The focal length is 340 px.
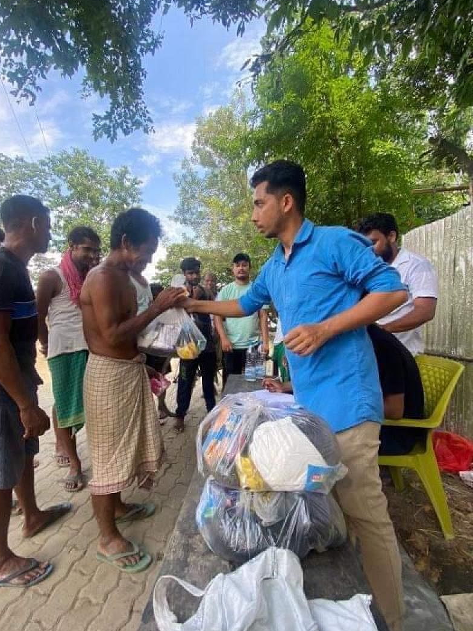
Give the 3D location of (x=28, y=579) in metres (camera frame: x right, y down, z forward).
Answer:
(-1.24, 1.57, 1.98)

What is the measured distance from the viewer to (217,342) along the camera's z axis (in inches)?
195

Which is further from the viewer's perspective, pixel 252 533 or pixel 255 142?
pixel 255 142

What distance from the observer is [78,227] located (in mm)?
3338

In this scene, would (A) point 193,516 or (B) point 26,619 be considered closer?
(A) point 193,516

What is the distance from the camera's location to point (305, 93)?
19.7ft

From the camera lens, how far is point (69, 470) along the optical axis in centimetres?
330

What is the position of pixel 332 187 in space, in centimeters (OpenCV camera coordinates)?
(178, -238, 653)

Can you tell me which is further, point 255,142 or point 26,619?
point 255,142

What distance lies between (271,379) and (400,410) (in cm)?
82

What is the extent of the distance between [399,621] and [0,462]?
2087 millimetres

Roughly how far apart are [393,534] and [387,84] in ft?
23.6

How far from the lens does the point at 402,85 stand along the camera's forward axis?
6.78 metres

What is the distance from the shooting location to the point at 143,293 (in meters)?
3.03

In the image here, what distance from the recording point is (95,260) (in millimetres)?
3274

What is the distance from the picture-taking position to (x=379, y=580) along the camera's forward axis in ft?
4.58

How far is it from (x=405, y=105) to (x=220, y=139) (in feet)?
13.2

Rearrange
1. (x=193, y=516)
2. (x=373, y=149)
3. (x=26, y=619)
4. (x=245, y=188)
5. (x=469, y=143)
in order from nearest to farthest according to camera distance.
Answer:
(x=193, y=516) < (x=26, y=619) < (x=373, y=149) < (x=469, y=143) < (x=245, y=188)

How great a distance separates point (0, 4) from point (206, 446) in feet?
10.1

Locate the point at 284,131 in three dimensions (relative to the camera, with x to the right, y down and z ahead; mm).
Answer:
(845, -3276, 6197)

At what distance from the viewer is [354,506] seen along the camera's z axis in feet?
4.55

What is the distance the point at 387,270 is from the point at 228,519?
40.5 inches

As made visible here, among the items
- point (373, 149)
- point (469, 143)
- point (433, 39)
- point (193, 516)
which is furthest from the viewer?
point (469, 143)
